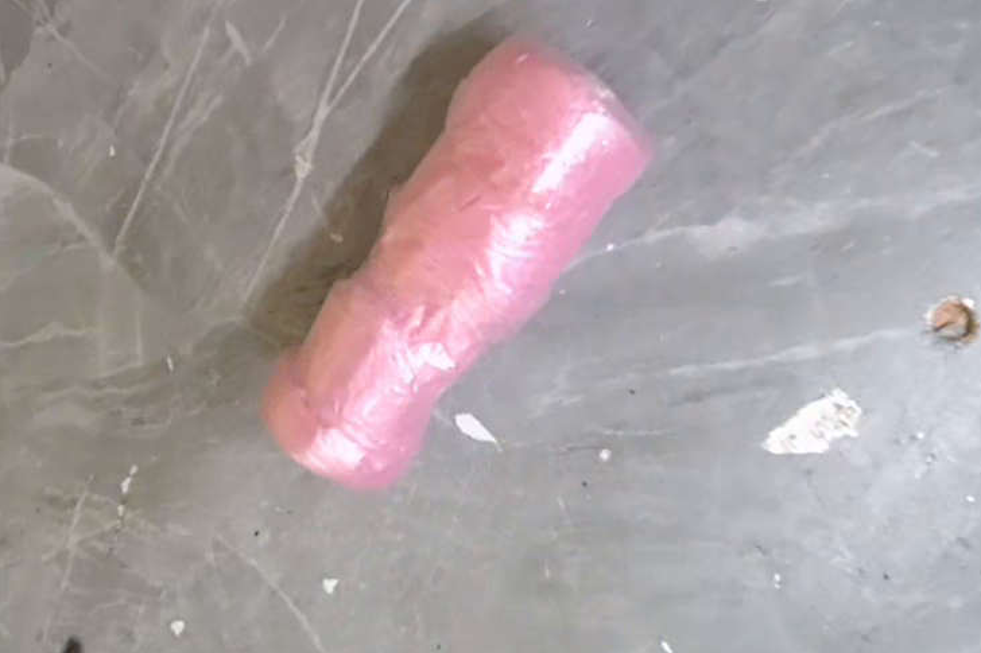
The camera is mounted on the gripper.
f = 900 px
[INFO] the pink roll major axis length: 101 millimetres
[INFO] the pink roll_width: 36 millimetres
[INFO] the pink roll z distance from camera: 184 millimetres
